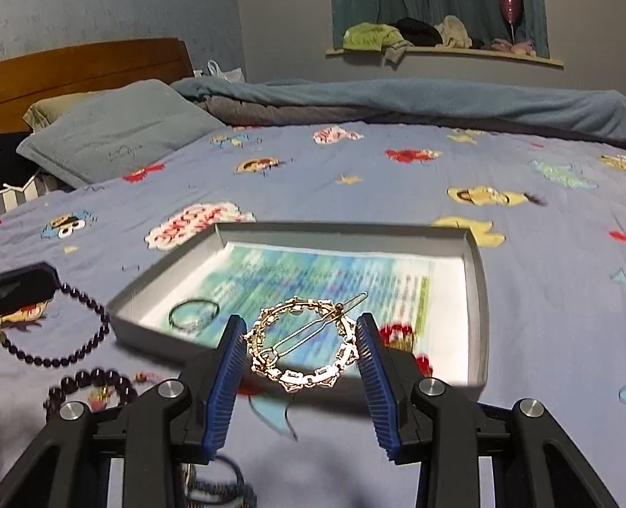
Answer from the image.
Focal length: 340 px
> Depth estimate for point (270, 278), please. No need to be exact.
33 centimetres.
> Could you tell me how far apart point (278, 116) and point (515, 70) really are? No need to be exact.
163 centimetres.
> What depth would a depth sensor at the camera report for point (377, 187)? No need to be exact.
54 centimetres.
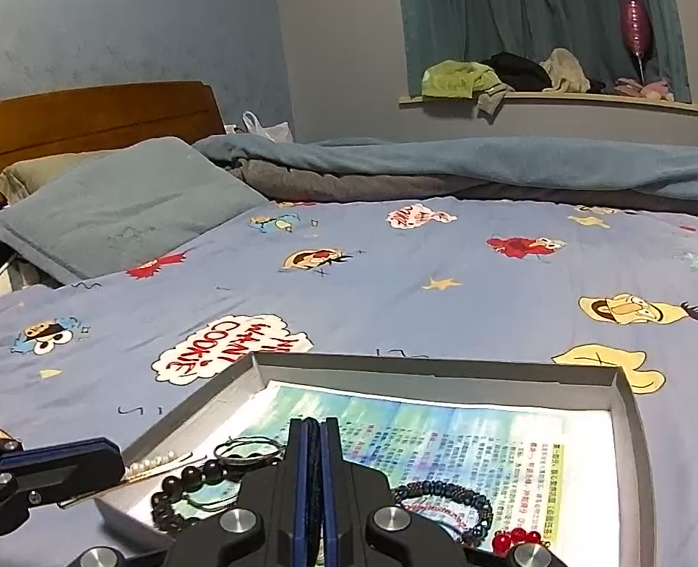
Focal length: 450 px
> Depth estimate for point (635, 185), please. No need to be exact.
86 centimetres.
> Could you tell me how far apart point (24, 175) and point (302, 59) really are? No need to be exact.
178 centimetres.
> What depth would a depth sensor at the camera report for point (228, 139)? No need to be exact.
141 centimetres.
